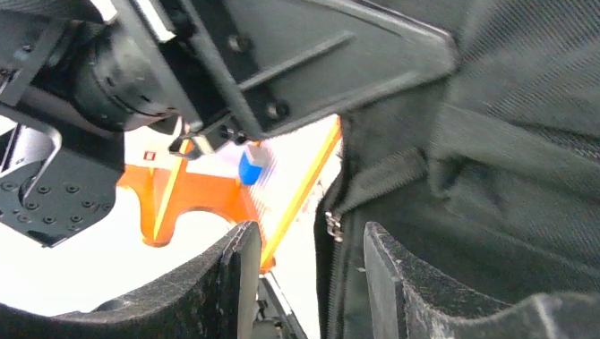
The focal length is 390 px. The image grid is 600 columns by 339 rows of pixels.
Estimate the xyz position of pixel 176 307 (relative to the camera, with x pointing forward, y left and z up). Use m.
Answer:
(0.073, 0.023, -0.026)

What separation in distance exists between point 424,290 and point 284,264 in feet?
1.499

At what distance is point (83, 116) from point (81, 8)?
6.5cm

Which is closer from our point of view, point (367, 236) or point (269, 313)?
point (367, 236)

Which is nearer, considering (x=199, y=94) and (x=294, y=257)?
(x=199, y=94)

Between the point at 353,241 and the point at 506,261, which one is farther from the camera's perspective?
the point at 353,241

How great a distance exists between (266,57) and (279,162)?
40.2 cm

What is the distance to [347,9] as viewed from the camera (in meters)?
0.128

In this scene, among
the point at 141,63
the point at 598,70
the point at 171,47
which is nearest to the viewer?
the point at 598,70

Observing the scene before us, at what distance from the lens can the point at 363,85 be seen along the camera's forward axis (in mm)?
141

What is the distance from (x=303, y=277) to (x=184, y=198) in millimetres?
212

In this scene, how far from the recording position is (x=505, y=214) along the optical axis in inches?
5.06

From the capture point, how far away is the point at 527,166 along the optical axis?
0.119 m

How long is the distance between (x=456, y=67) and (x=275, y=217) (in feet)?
1.443

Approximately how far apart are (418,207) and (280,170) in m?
0.406

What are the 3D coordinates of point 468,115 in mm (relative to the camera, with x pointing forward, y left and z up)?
(127, -57, 18)

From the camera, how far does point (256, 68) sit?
6.25 inches

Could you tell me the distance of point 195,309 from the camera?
0.259 ft

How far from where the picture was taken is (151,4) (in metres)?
0.141

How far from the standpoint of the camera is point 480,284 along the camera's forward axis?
144 millimetres

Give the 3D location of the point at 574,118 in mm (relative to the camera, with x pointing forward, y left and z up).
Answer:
(109, -81, 15)

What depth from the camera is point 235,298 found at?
0.109 meters

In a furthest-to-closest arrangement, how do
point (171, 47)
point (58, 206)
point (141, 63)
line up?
point (58, 206) → point (141, 63) → point (171, 47)
